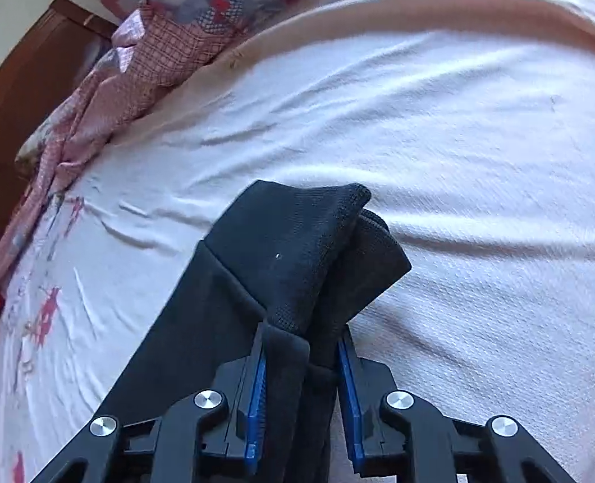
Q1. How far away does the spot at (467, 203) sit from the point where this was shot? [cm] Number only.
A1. 13.5

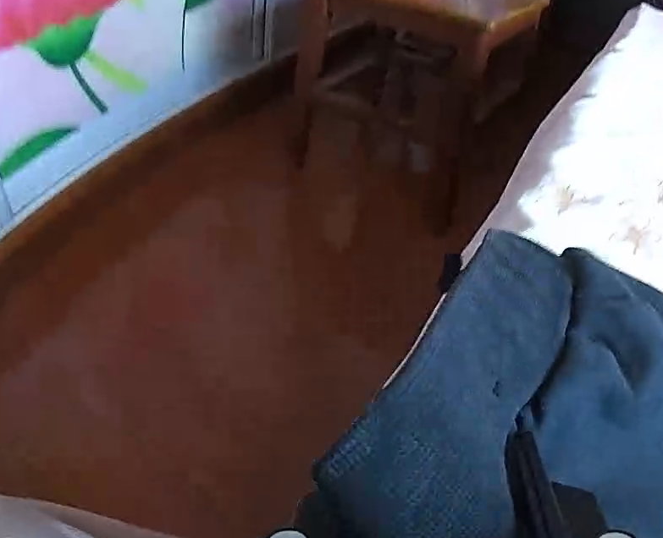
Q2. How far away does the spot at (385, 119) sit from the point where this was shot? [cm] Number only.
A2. 95.1

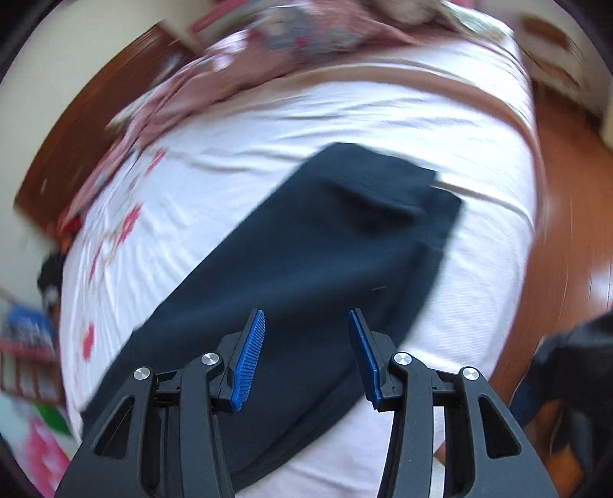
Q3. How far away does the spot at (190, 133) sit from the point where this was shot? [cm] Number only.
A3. 45.9

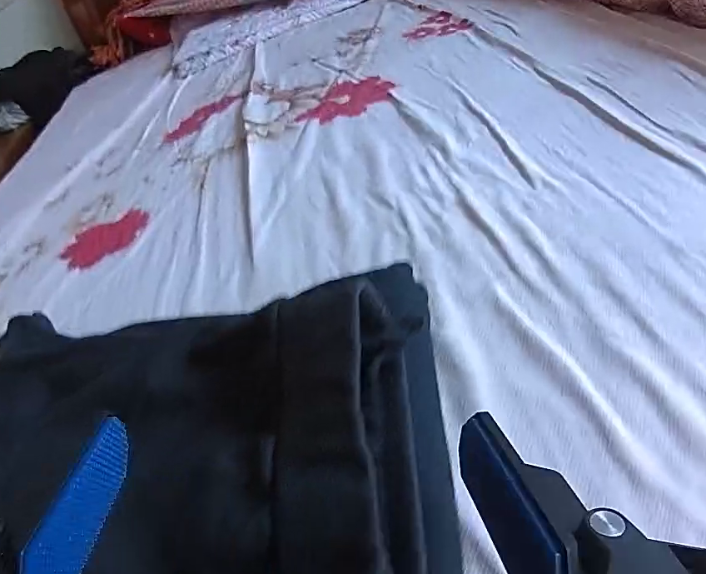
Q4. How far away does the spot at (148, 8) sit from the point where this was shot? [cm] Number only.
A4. 112.2

